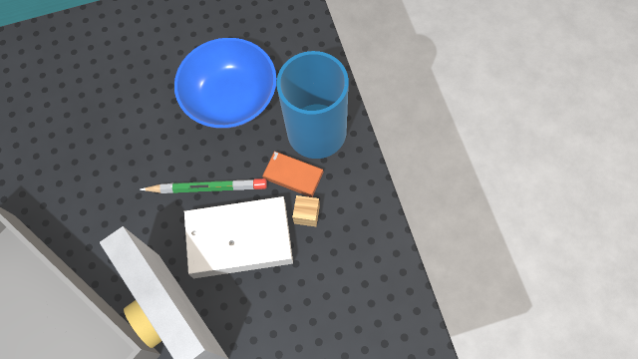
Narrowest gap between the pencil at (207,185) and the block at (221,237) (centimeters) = 1.6
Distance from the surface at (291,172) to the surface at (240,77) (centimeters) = 12.1
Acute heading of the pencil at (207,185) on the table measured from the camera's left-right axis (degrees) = 2
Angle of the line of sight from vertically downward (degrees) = 21
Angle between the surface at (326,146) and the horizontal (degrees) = 89
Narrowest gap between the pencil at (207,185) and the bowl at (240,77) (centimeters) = 5.0
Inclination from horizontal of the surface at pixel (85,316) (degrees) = 0
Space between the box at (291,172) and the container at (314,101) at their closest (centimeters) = 0.9
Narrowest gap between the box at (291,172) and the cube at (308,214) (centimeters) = 0.6
